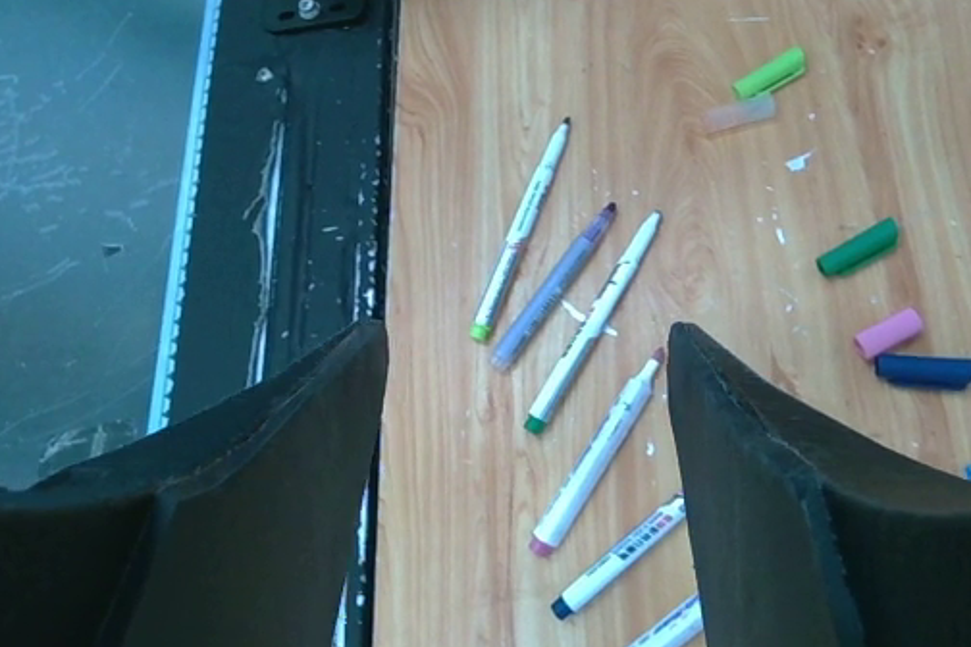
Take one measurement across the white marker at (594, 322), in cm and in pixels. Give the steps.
True size ≈ 12.8 cm
Edges: (529, 430), (660, 215)
Size in pixels = √((660 - 529)² + (430 - 215)²) = 252 px
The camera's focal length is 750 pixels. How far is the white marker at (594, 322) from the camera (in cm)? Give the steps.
Depth = focal length × true size / size in pixels = 750 × 12.8 / 252 = 38.1 cm
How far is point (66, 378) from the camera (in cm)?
42.8
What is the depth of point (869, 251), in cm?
36.2
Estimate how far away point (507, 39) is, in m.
0.454
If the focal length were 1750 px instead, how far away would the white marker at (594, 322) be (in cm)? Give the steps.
Depth = focal length × true size / size in pixels = 1750 × 12.8 / 252 = 88.9 cm
